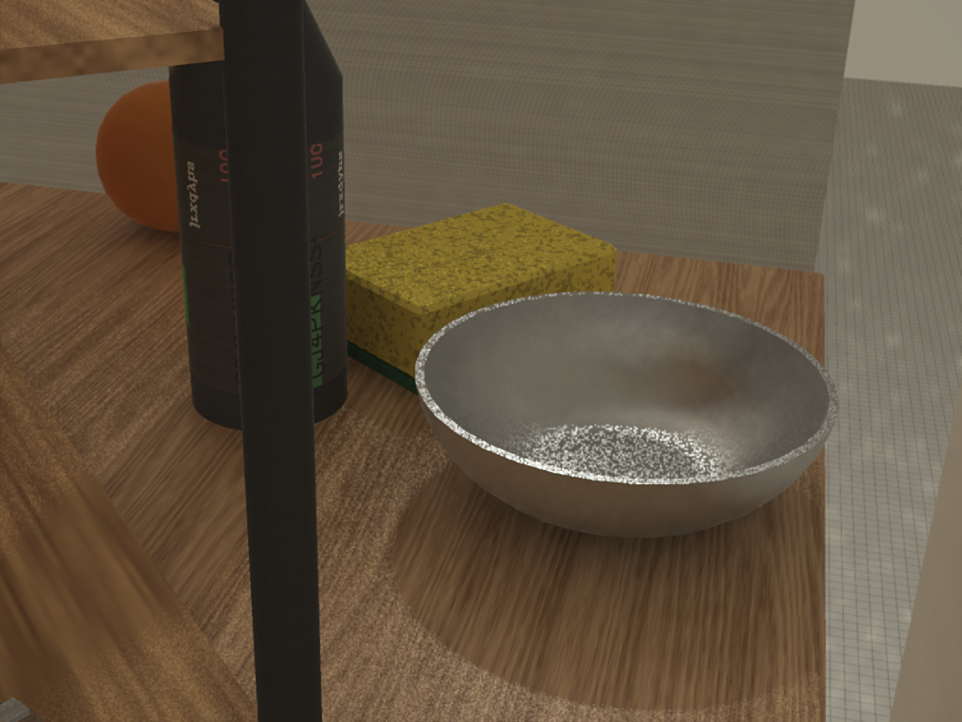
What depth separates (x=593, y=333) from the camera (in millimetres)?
510

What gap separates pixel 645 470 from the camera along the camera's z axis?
0.466 m

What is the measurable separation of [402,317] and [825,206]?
3.186 m

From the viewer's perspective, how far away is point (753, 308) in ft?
1.987

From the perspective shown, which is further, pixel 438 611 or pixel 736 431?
pixel 736 431

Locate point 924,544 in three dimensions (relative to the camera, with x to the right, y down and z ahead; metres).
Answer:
(0.697, 0.288, 2.099)

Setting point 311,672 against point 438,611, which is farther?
point 438,611

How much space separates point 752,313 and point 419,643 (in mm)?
278

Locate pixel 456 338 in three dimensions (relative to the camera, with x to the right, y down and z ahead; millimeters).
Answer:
(-9, -8, 480)

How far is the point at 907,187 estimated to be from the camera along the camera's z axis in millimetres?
3693

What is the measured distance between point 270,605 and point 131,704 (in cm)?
7.2

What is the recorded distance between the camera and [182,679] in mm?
357

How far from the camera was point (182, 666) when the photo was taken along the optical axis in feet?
1.188

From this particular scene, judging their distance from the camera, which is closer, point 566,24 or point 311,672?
point 311,672

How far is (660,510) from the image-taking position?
15.46 inches

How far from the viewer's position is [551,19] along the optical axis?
0.943m

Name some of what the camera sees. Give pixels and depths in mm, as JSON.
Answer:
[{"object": "sponge", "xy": [458, 278], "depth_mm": 530}]

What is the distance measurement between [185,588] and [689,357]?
207mm
